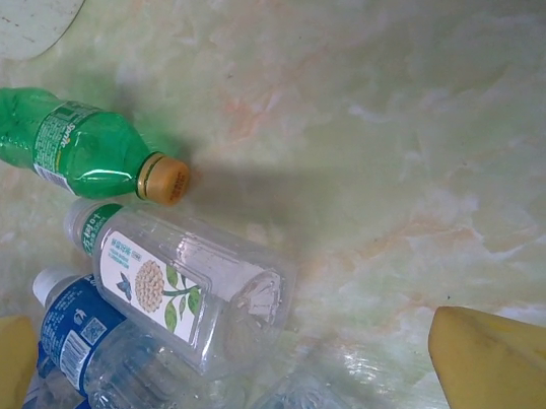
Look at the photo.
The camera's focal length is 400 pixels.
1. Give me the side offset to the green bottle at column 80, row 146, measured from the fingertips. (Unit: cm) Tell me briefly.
9.1 centimeters left, roughly.
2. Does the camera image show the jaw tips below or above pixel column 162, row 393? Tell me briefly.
In the camera image, the jaw tips are above pixel column 162, row 393.
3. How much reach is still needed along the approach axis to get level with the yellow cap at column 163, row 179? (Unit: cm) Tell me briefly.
14.4 centimeters.
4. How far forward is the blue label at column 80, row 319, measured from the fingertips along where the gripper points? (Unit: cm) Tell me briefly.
10.4 centimeters from the fingertips.
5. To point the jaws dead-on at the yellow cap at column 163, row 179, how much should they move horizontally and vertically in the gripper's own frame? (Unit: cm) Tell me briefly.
The gripper should go 3.8 centimeters left and 2.7 centimeters down.
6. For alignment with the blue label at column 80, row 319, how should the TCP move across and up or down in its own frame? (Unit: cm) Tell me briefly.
Move the gripper 8.5 centimeters left and 9.9 centimeters down.
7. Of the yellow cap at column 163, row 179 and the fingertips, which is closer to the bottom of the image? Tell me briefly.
The fingertips are closer to the bottom edge than the yellow cap at column 163, row 179.
